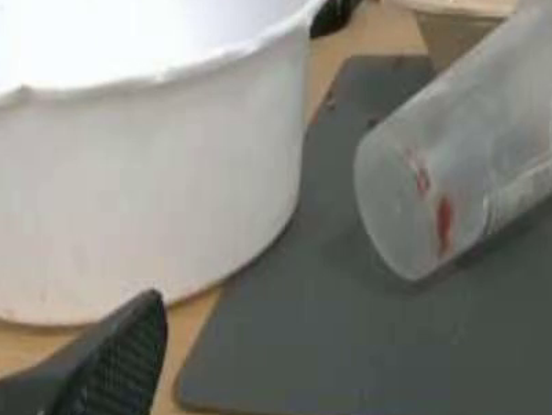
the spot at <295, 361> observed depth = 27 centimeters.
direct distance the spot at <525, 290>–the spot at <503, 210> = 3 centimeters.
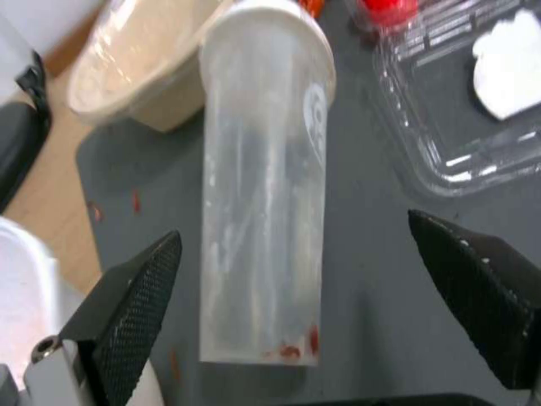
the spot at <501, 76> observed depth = 18 centimeters.
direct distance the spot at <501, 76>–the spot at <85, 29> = 54 centimeters.
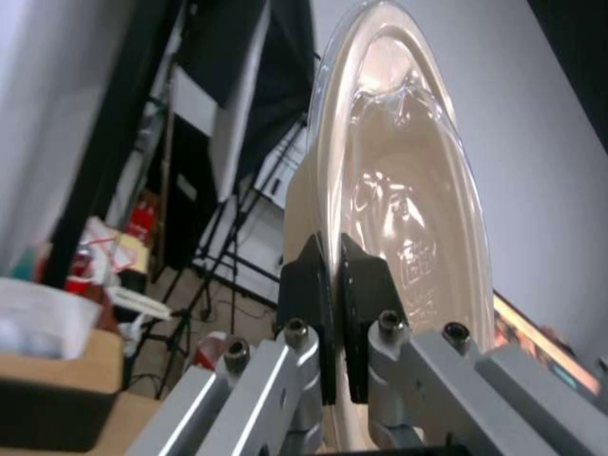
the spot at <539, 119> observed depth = 309 centimeters.
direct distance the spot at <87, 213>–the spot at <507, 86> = 350 centimeters.
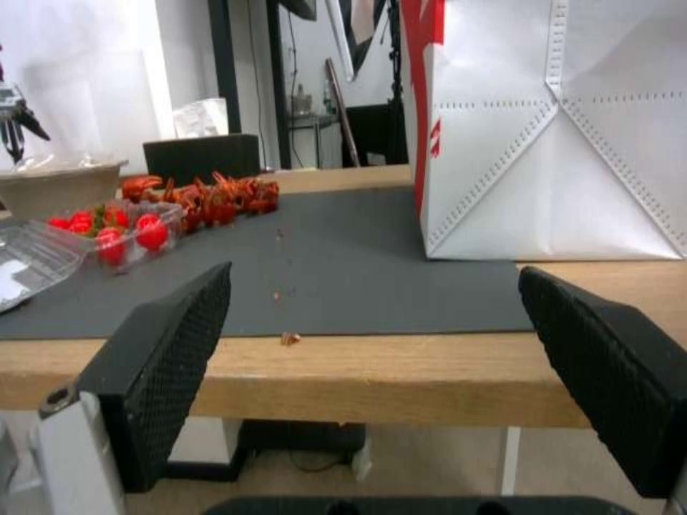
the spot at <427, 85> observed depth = 28 centimeters.
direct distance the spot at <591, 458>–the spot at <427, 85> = 123 centimeters.
